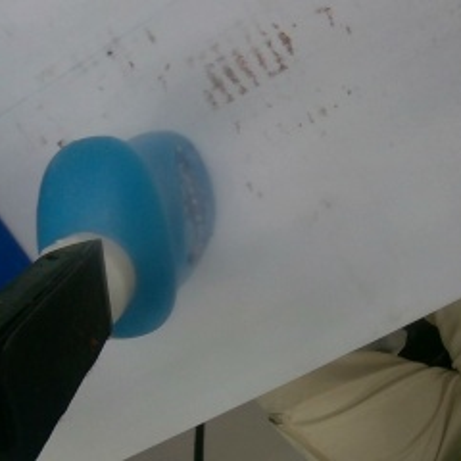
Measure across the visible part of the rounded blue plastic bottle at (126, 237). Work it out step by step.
True size ≈ 7.7 cm
Endpoints: (120, 141), (133, 334)
Size in pixels = √((133 − 120)² + (334 − 141)²) = 193 px
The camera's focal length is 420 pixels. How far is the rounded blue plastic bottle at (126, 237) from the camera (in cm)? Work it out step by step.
Depth = focal length × true size / size in pixels = 420 × 7.7 / 193 = 16.8 cm
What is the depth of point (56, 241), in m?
0.151
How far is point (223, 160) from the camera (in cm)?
31.1
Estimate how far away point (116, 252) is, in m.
0.140
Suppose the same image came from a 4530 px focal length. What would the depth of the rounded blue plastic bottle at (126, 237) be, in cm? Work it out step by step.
Depth = focal length × true size / size in pixels = 4530 × 7.7 / 193 = 180.7 cm
